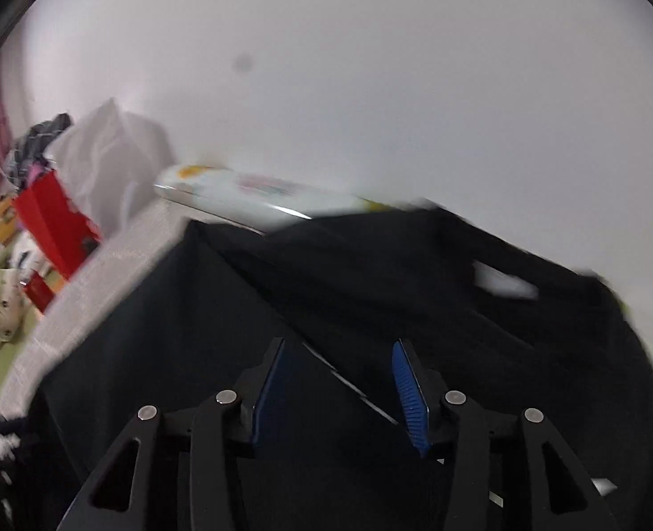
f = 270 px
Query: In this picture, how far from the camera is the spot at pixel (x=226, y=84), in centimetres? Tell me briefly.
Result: The spot at pixel (x=226, y=84) sits 26.3 cm from the camera.
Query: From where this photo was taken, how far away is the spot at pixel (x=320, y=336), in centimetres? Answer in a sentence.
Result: The distance between the lens and the spot at pixel (x=320, y=336) is 17.3 cm.
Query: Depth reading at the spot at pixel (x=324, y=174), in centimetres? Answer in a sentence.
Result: Measured from the camera, the spot at pixel (x=324, y=174) is 27.9 cm away.
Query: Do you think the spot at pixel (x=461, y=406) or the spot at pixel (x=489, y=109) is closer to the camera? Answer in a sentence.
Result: Comparing how far the spot at pixel (x=461, y=406) and the spot at pixel (x=489, y=109) are from the camera, the nearer is the spot at pixel (x=461, y=406).
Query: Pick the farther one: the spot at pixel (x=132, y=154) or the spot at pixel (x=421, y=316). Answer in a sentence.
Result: Depth comparison of the spot at pixel (x=132, y=154) and the spot at pixel (x=421, y=316): the farther is the spot at pixel (x=132, y=154).
